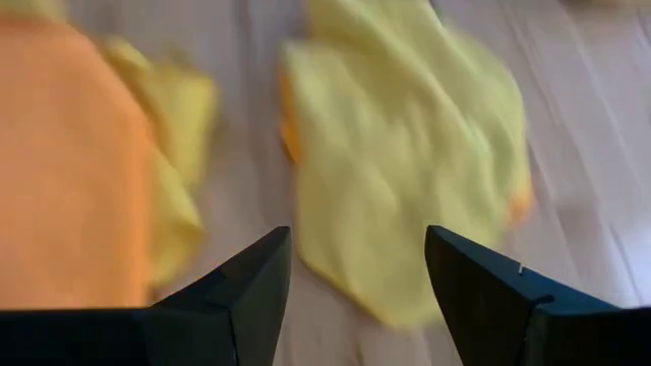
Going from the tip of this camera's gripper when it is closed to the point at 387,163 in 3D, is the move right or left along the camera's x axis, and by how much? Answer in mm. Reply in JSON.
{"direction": "right", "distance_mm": 21}

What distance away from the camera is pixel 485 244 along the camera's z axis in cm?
21.3

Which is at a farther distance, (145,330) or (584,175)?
(584,175)

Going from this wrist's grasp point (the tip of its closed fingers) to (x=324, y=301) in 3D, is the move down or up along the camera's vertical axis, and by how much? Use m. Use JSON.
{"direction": "down", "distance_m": 0.059}

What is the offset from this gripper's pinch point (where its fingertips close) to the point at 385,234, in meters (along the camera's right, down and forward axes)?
(0.021, 0.012, 0.092)

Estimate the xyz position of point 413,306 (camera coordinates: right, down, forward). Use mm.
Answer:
(51, 78, 209)

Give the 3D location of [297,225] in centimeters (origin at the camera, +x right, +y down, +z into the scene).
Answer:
(-2.2, 2.6, 20.9)

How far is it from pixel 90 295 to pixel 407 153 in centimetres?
19.0

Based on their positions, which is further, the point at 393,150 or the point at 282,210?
the point at 282,210

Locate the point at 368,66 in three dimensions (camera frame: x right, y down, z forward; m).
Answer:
(0.024, -0.079, 0.221)

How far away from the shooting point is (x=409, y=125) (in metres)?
0.20

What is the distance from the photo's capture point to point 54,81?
6.70 inches

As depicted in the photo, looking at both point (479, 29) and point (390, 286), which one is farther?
point (479, 29)

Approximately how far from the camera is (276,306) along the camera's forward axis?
0.09 meters

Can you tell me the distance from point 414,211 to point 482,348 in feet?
0.42

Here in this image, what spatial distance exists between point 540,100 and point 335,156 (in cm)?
22.2

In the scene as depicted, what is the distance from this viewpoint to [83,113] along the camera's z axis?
0.569 feet

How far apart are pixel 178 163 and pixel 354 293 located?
5.38 inches

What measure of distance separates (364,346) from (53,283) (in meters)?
0.18

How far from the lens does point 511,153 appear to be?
0.21 metres

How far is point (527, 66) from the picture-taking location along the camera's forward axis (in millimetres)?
305

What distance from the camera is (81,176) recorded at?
171 millimetres

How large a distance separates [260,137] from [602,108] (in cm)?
31.3

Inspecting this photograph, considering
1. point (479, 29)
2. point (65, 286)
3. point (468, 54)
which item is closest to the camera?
point (65, 286)

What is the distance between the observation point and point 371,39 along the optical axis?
0.725 feet

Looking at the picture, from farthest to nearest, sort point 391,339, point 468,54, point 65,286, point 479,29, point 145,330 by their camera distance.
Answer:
point 479,29 → point 468,54 → point 391,339 → point 65,286 → point 145,330

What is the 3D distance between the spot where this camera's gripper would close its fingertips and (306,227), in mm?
100
